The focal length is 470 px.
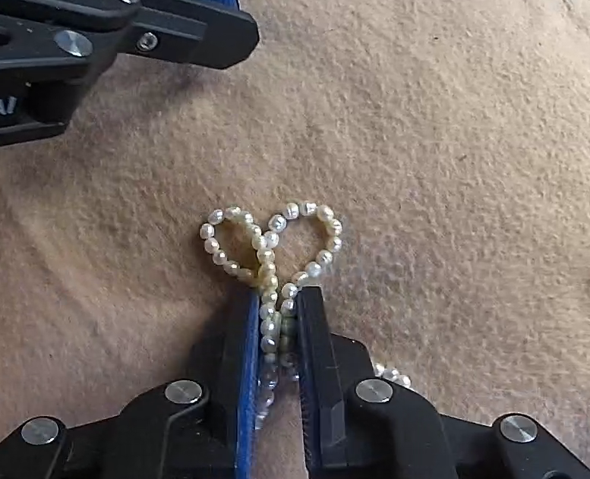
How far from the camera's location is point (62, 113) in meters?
0.07

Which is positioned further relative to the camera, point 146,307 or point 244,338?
point 146,307

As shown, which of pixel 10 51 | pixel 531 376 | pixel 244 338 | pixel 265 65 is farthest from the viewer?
pixel 265 65

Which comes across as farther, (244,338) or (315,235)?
(315,235)

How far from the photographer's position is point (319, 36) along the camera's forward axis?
0.471 ft

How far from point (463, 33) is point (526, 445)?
135 mm

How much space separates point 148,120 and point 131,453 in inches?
3.99

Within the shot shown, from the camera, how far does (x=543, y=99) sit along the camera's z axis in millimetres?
141

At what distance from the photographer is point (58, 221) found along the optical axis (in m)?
0.13

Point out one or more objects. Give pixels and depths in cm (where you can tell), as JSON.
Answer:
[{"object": "blanket", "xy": [440, 57], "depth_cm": 14.3}, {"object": "pearl necklace", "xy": [272, 235]}]

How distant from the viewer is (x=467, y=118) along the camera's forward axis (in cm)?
13.8

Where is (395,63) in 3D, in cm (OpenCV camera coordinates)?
(3.3, -5.7, 14.2)

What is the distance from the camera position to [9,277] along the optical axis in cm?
12.3

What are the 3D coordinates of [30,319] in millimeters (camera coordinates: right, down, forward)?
(-77, 26, 121)

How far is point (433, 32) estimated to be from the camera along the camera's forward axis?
0.477 ft

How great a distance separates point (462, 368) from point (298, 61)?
105mm

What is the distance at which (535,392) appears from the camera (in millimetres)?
119

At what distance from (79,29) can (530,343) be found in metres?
0.14
